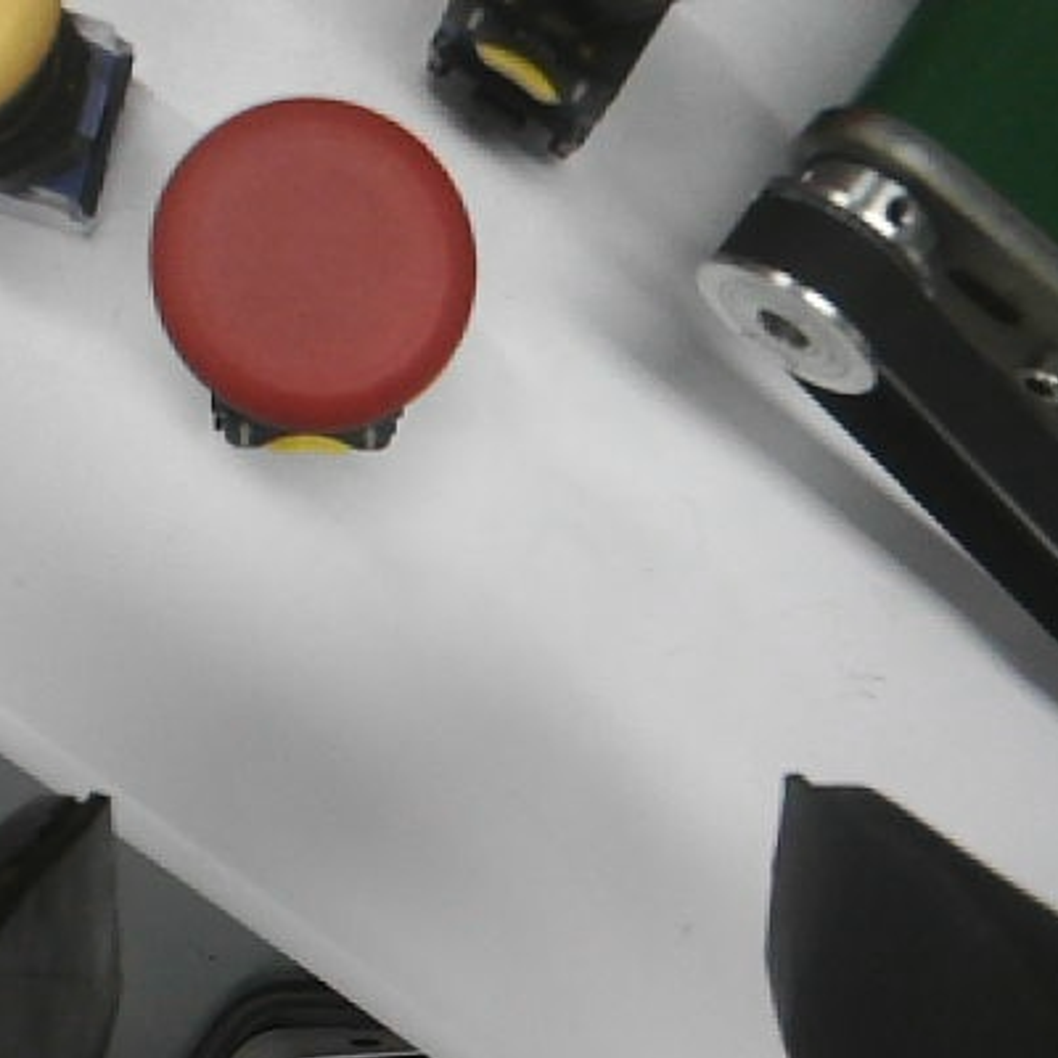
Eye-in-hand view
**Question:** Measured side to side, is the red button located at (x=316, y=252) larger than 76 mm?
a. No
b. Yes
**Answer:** a

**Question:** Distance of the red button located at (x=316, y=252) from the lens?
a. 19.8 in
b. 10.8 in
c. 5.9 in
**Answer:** c

